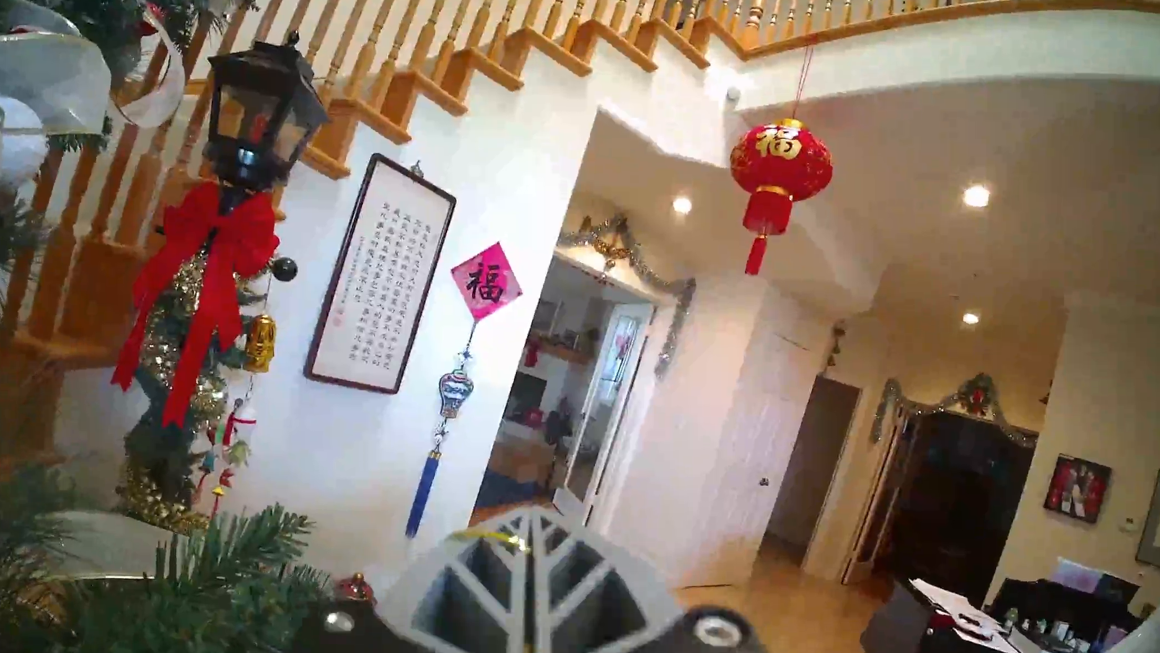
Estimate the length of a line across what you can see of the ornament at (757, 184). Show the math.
True size: about 30.6 cm
Endpoints: (730, 163), (790, 211)
Apparent size = sqrt((790 - 730)^2 + (211 - 163)^2) = 77 px
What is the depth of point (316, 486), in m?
1.686
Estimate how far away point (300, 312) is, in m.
1.535
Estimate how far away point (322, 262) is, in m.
1.543
